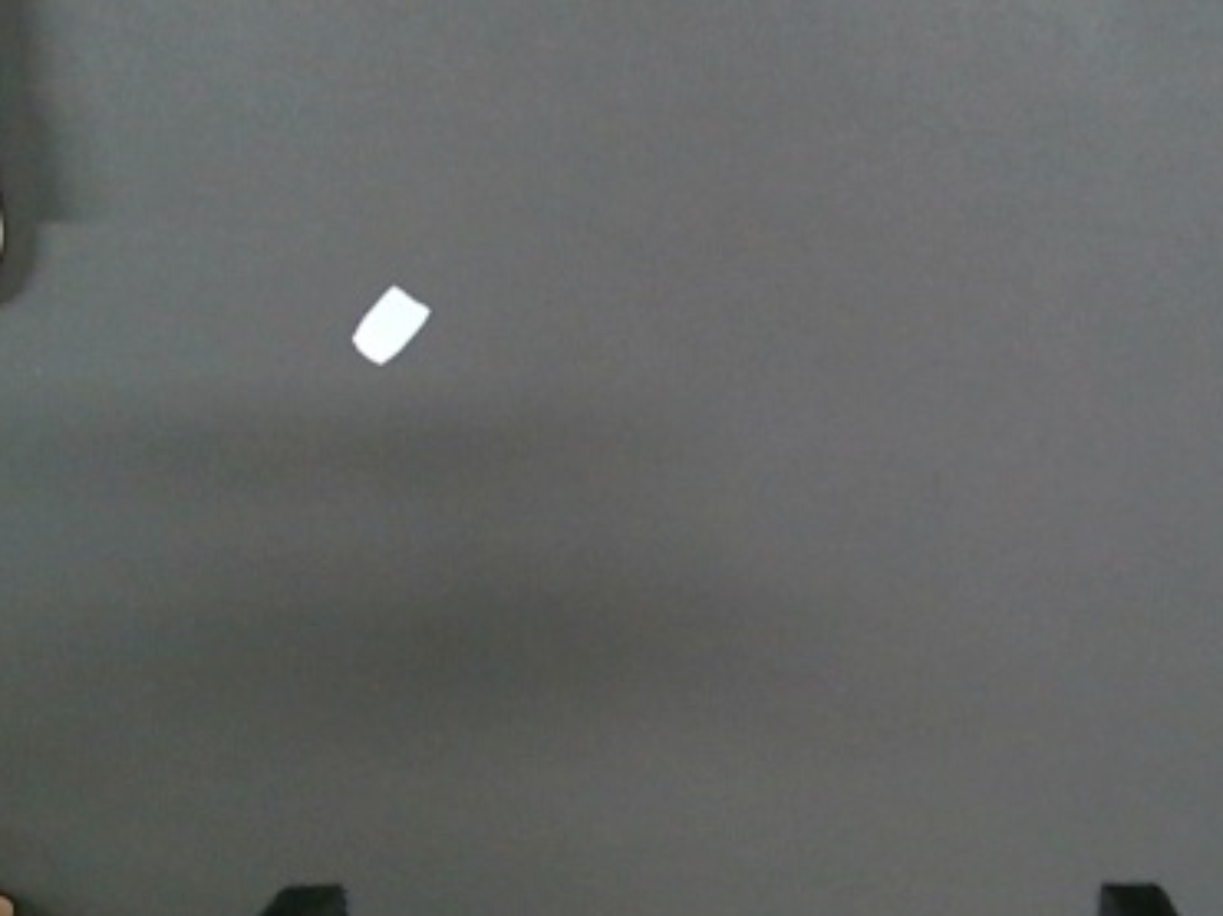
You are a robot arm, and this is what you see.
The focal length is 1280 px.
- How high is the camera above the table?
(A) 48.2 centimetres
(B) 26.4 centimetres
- A
